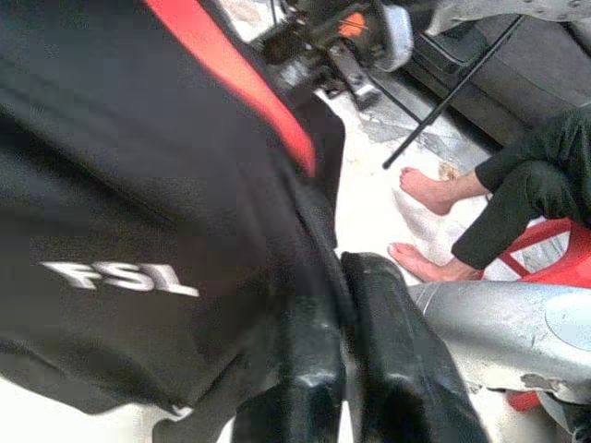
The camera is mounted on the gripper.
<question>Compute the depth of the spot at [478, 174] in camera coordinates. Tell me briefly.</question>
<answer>The spot at [478, 174] lies at roughly 963 mm from the camera.</answer>
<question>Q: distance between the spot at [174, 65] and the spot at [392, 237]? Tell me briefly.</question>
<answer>The estimated distance from the spot at [392, 237] to the spot at [174, 65] is 1161 mm.</answer>
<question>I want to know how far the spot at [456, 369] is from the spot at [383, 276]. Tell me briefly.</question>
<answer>Between the spot at [456, 369] and the spot at [383, 276], the distance is 21 mm.</answer>
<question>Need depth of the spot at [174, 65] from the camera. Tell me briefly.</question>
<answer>Relative to the camera, the spot at [174, 65] sits at a depth of 89 mm.</answer>
